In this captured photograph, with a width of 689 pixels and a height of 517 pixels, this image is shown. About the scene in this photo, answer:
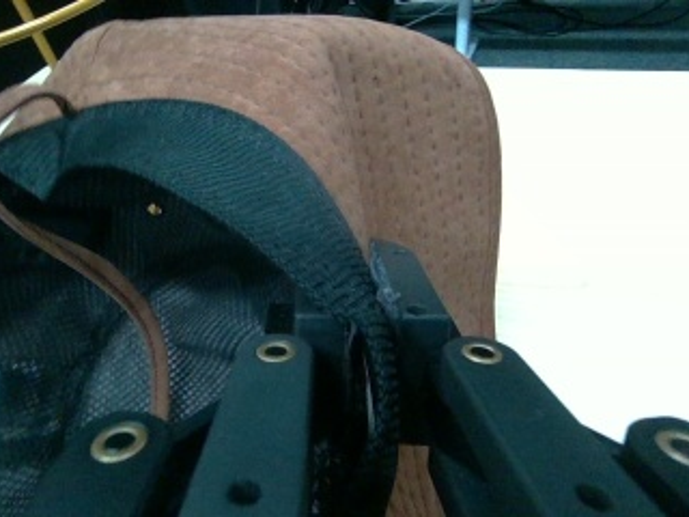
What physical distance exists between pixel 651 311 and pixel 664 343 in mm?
21

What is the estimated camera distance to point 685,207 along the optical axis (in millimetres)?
316

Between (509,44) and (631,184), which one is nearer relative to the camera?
(631,184)

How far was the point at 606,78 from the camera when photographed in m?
0.425

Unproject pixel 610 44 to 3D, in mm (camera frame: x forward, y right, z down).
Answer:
(1651, 892, -723)

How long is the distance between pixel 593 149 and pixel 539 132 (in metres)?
0.042

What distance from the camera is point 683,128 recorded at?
14.53 inches

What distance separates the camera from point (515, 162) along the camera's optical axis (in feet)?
1.201

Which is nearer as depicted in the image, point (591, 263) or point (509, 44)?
point (591, 263)

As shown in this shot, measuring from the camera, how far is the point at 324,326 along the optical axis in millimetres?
82

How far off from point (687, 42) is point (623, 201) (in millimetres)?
1697

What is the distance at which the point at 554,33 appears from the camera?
172.5cm

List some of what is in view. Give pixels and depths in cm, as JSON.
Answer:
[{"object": "sweatband", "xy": [280, 203], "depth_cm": 8.9}]

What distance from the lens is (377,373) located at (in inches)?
3.09

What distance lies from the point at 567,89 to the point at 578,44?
151.4 centimetres

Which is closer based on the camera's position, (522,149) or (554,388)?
(554,388)

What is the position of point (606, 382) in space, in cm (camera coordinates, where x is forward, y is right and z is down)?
(24.6, 13.1, 6.2)

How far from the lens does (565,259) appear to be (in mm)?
301
